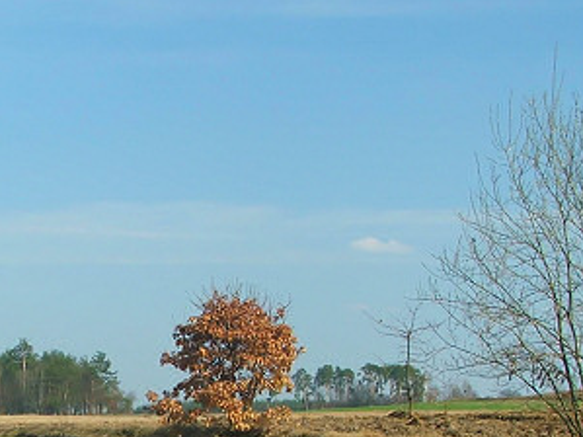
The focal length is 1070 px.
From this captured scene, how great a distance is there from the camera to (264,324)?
98.1 ft

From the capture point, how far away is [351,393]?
58.7 meters

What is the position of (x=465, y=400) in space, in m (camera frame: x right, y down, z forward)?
(7.77, 8.23, 48.66)

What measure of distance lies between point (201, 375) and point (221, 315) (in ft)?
5.92

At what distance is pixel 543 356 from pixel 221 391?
1131cm

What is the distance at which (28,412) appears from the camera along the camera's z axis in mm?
59936

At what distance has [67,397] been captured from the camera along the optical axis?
58474 millimetres

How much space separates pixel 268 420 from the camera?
96.6 ft

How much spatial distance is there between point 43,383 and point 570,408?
44851 millimetres

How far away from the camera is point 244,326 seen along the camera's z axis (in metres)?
29.8

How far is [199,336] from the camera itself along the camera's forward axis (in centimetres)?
2989

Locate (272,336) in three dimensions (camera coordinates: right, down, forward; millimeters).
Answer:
(-552, 3299, 29751)

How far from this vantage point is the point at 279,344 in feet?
97.7

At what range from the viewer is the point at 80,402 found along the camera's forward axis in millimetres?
58070

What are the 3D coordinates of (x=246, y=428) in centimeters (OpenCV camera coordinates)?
(-123, 574, 2902)
